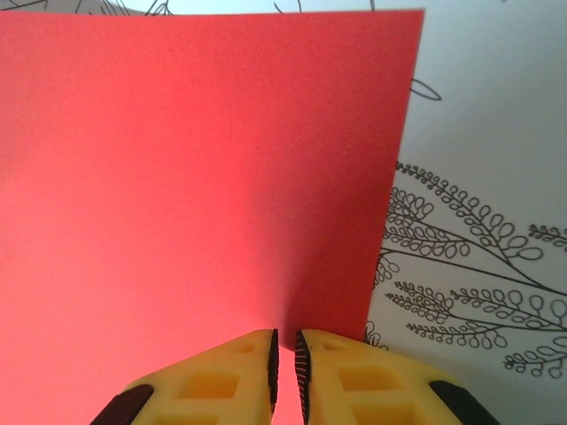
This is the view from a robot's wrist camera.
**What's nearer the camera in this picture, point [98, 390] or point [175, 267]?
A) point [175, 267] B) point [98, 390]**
A

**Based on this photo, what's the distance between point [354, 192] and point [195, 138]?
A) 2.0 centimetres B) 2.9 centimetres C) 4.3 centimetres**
C

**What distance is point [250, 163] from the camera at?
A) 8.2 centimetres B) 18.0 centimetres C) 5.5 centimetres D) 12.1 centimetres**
A

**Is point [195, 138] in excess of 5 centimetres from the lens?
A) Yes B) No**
A

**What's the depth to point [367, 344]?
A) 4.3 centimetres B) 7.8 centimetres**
B

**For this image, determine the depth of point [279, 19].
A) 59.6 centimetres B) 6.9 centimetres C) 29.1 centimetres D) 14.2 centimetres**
B

